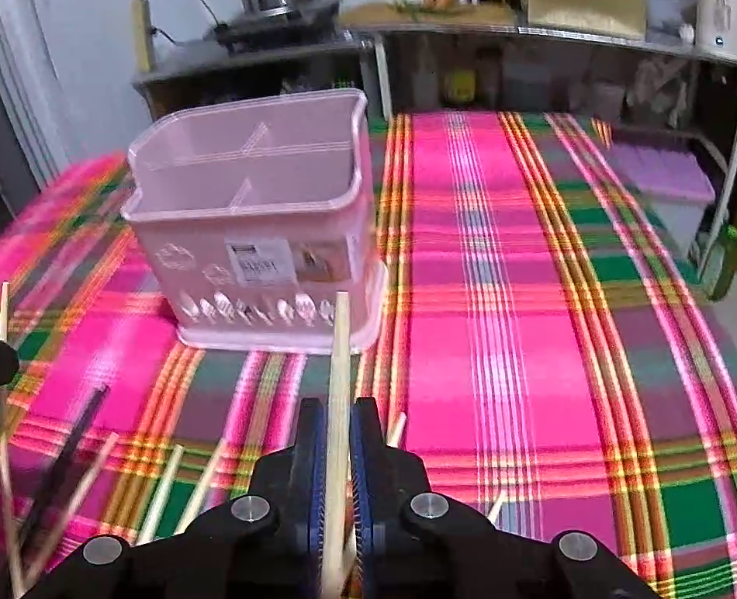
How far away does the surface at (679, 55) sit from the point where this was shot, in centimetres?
~86.3 centimetres
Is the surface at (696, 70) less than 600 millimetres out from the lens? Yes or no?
no
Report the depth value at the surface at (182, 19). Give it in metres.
~1.341 metres
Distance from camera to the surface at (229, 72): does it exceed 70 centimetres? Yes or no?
yes
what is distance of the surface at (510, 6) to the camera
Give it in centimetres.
~115.0 centimetres
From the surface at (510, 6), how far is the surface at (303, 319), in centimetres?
~129.3 centimetres
